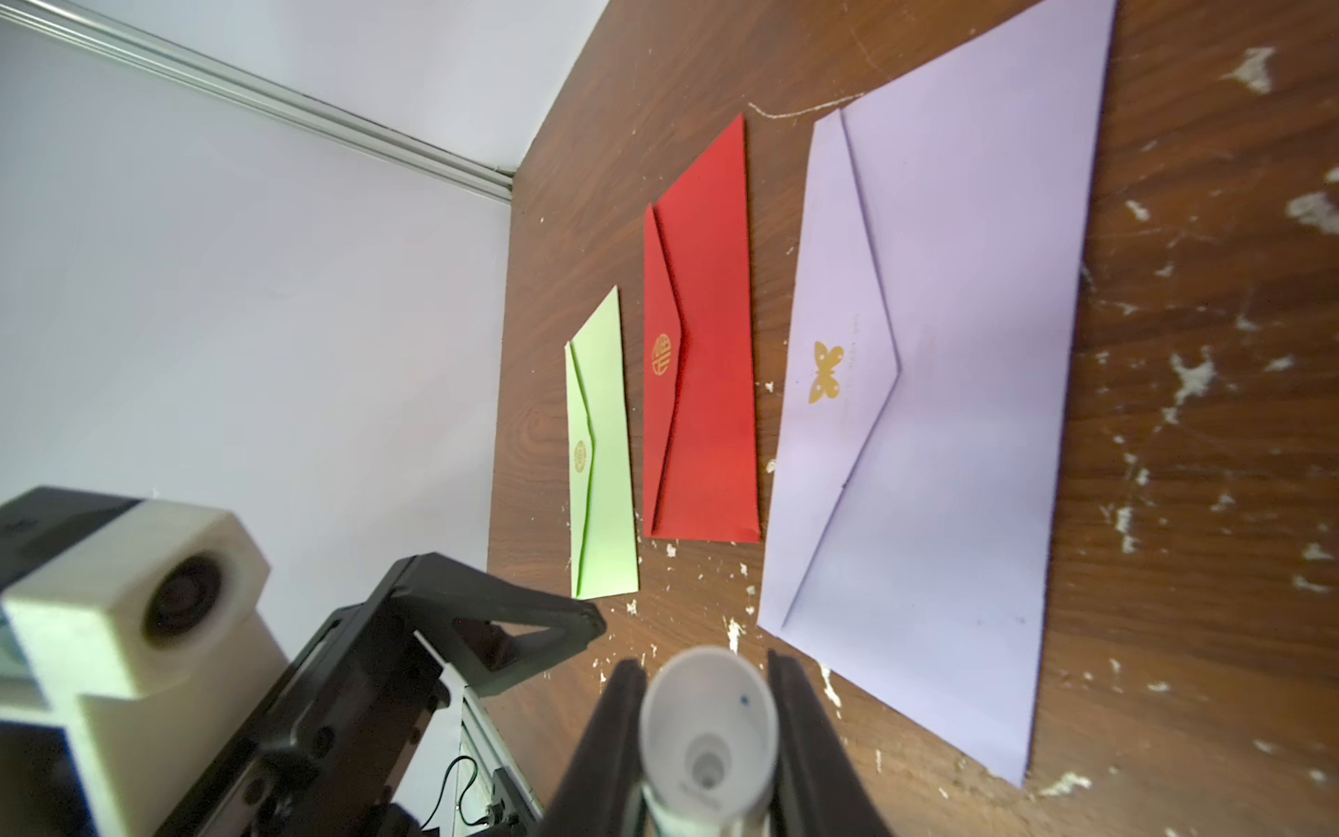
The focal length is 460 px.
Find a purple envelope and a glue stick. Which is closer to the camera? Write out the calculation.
Purple envelope: at (942, 398), depth ≈ 17.8 cm
Glue stick: at (707, 725), depth ≈ 7.2 cm
Comparison: 7.2 < 17.8
Closer: glue stick
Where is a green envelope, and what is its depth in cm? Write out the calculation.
Position in the image: (601, 463)
Edges: (598, 305), (605, 596)
Size in pixels = sqrt((605 - 598)^2 + (596 - 305)^2) = 291 px
Actual size ≈ 25.3 cm
Depth = focal length * actual size / size in pixels = 460 * 25.3 / 291 = 40.0 cm
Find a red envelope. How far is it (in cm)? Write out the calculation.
Position in the image: (707, 363)
Edges: (701, 155), (701, 540)
Size in pixels = 540 - 155 = 385 px
Actual size ≈ 25.4 cm
Depth = focal length * actual size / size in pixels = 460 * 25.4 / 385 = 30.3 cm
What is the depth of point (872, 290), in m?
0.21
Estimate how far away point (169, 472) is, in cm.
53.7
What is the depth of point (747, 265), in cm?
28.6
